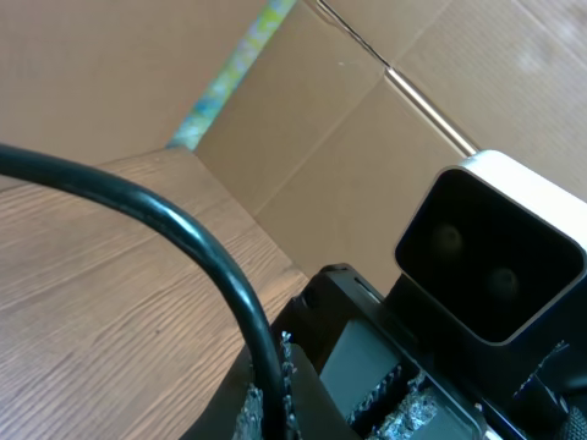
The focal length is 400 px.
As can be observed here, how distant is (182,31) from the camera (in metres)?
0.593

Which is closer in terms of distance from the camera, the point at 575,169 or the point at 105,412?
the point at 105,412

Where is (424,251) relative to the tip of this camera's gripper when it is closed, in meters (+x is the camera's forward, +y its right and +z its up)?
(0.026, 0.044, 0.024)

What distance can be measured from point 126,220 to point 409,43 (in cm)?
57.4

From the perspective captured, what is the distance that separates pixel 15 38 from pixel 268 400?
0.486 meters

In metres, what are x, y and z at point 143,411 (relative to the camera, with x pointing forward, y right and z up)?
(0.502, -0.193, -0.247)

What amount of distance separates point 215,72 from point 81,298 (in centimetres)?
48.7

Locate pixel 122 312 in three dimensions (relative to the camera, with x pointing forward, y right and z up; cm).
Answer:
(56.8, -24.9, -13.4)

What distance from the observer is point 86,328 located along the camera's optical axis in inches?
20.42

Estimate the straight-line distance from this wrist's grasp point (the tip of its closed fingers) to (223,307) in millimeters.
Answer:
624

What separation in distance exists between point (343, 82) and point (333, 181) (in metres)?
0.193

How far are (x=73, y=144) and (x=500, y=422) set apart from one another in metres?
0.661

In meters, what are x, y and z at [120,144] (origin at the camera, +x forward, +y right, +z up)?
(0.721, -0.320, 0.139)

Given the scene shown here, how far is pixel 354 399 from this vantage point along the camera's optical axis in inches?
4.21

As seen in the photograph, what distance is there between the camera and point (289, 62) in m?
0.779

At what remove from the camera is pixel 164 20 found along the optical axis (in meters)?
0.542

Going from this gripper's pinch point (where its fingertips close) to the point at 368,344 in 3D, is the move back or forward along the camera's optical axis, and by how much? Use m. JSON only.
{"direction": "forward", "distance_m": 0.028}

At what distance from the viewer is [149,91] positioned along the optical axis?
65.4 cm

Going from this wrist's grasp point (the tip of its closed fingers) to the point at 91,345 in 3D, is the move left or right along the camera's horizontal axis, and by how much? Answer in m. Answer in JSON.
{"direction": "left", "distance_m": 0.261}

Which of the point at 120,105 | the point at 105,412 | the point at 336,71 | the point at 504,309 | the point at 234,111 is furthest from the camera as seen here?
the point at 234,111

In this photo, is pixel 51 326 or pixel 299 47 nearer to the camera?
pixel 51 326

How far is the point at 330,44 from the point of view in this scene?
738 millimetres

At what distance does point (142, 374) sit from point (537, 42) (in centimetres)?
75.8

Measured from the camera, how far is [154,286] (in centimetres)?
63.1

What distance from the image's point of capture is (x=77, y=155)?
25.34 inches

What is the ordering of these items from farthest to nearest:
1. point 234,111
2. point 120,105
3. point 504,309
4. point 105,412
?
point 234,111
point 120,105
point 105,412
point 504,309

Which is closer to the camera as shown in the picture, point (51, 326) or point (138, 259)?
point (51, 326)
